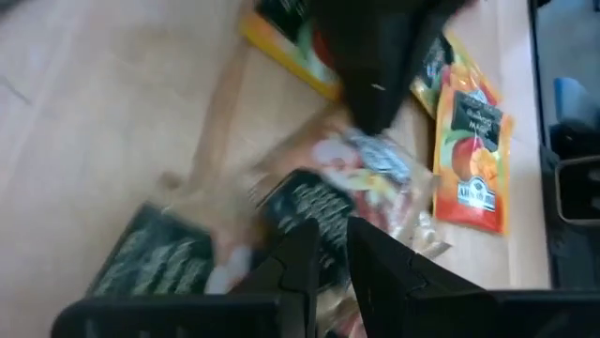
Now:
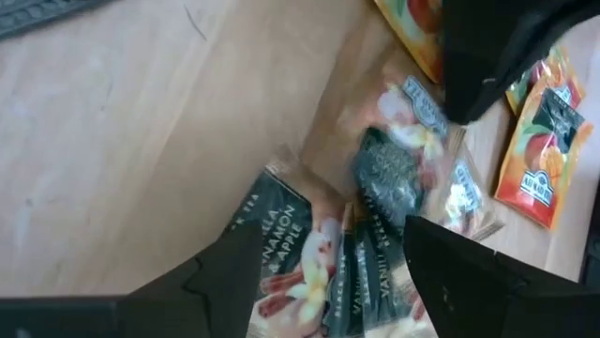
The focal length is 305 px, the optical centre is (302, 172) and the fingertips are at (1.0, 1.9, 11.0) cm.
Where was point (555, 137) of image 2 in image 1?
[479, 138]
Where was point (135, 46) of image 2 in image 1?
out of view
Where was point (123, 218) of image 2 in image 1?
out of view
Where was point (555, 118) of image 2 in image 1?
[473, 119]
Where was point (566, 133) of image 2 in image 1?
[489, 131]
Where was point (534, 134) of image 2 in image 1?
[457, 141]
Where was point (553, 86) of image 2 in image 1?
[463, 89]
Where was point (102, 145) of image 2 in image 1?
out of view
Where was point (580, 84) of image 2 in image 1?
[493, 84]
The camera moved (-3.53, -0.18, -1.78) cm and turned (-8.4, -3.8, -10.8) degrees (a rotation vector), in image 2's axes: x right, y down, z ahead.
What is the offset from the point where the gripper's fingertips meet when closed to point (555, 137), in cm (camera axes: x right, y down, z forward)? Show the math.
Same point in image 1: (479, 138)
Lens distortion: small
With the camera's turn undone = (479, 138) rotated by (8.4, 3.8, 10.8) degrees = (519, 128)
Parallax in x = 519 - 555 = -36 px
Pixels from centre = 519 - 302 = 217 px
Depth = (focal length * move right - pixels from centre * move ahead) / parallax = (305 * (-3.53) - 217 * (-1.78)) / (-36) = (-1076.65 - (-386.26)) / (-36) = -690.39 / (-36) = 19.2 cm
Right of the camera ~ 16.1 cm
Down from the camera ~ -2.3 cm
Offset = (right, down, depth) - fingertips = (16.1, -2.3, 19.2) - (1.0, 1.9, 11.0) = (15.1, -4.2, 8.2) cm
If I closed now, would that point be between the fingertips? no
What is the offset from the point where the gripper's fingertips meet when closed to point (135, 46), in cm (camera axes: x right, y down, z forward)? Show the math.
Same point in image 1: out of view, so can't triangulate
Depth ~ 10.2 cm
Right of the camera = (x - centre x) * depth / focal length = (135 - 302) * 10.2 / 305 = -5.6 cm
Down from the camera = (y - centre y) * depth / focal length = (46 - 172) * 10.2 / 305 = -4.2 cm
Offset = (right, down, depth) - fingertips = (-5.6, -4.2, 10.2) - (1.0, 1.9, 11.0) = (-6.6, -6.1, -0.8) cm
If I closed now, would that point be between the fingertips? no
